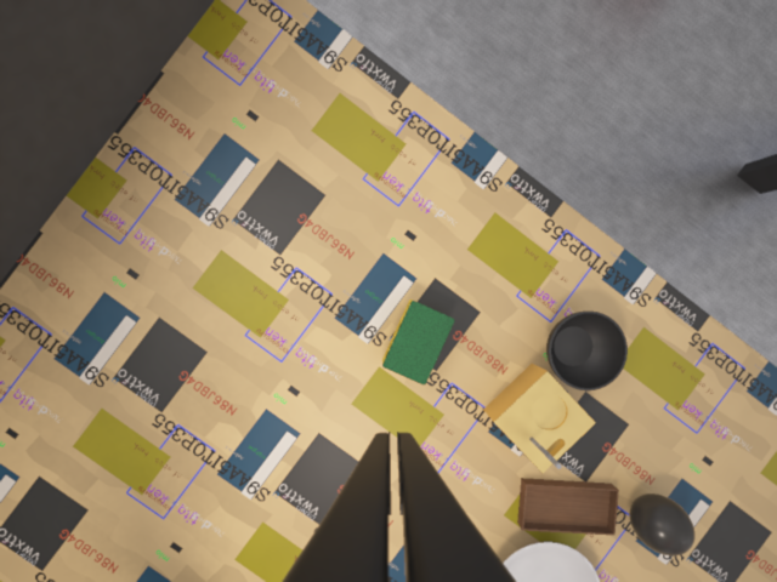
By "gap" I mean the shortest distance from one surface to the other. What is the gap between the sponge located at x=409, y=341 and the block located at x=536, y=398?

About 0.093 meters.

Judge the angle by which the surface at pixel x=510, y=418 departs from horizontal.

About 1 degree.

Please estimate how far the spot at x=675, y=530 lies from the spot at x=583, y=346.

About 0.232 meters.

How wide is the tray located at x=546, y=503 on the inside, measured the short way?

About 0.057 meters.

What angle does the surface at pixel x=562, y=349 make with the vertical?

About 89 degrees.

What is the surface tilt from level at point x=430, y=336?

About 0 degrees.

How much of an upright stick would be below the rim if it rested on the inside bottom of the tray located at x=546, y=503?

About 0.013 meters.

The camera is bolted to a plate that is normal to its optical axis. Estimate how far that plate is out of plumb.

About 88 degrees.

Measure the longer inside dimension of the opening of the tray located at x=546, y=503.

About 0.121 meters.

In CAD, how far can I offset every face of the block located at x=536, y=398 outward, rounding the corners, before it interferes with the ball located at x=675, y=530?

About 0.128 meters.

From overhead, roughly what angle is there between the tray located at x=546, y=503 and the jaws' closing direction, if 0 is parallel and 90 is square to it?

About 5 degrees.

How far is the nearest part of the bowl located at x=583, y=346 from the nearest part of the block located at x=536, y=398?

About 0.006 meters.

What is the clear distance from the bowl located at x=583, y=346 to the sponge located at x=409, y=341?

About 0.121 meters.

